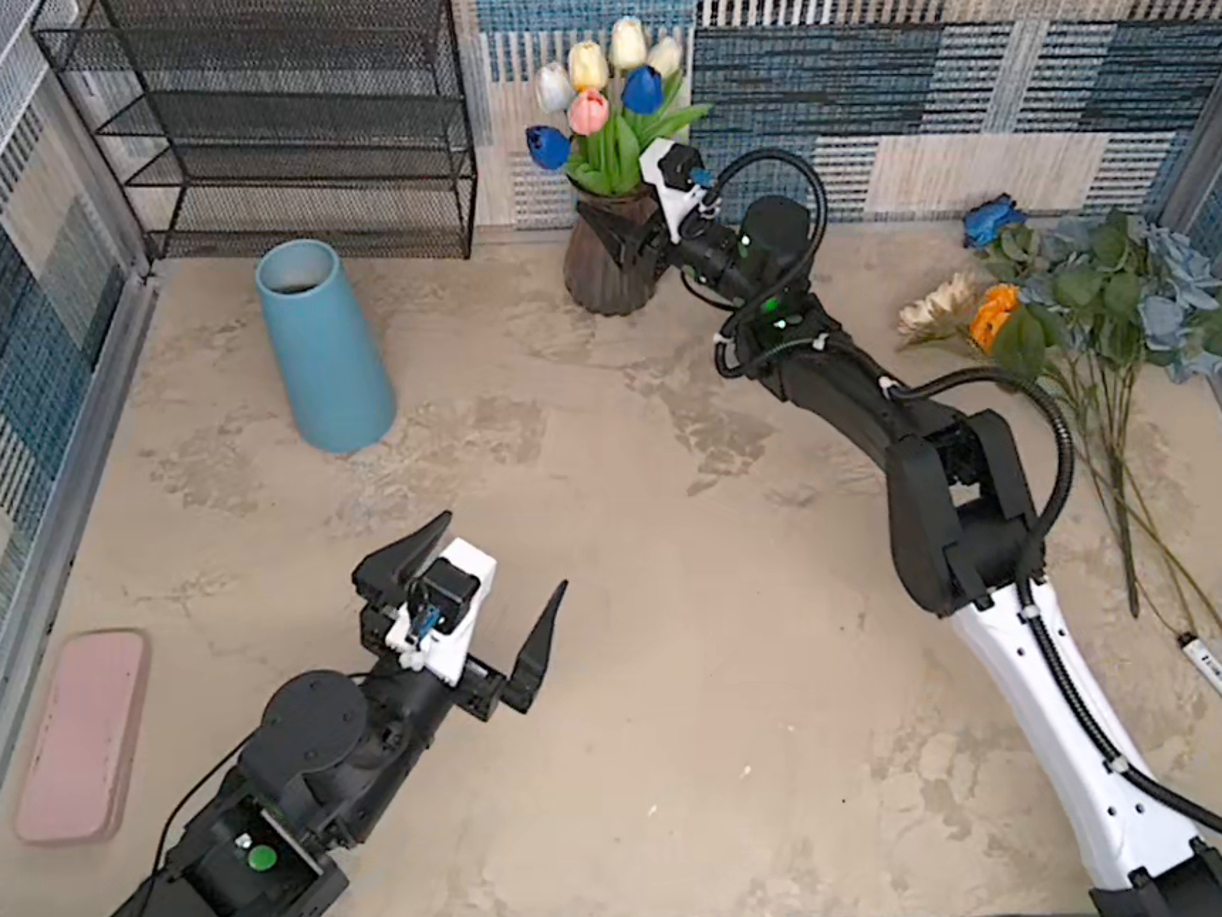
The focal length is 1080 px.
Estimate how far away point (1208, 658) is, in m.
0.903
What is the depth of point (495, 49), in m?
1.096
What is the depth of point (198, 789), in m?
0.663
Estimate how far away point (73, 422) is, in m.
1.132
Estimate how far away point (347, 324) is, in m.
0.939
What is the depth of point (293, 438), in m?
1.053
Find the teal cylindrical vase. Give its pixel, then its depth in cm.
(330, 360), 96.6 cm
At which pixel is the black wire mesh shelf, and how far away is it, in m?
(245, 98), 1.130 m
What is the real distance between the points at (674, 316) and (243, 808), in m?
0.659
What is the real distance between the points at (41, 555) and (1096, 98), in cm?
117.5
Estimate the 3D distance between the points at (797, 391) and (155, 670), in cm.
59.6
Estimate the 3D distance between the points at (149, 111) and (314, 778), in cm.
77.4
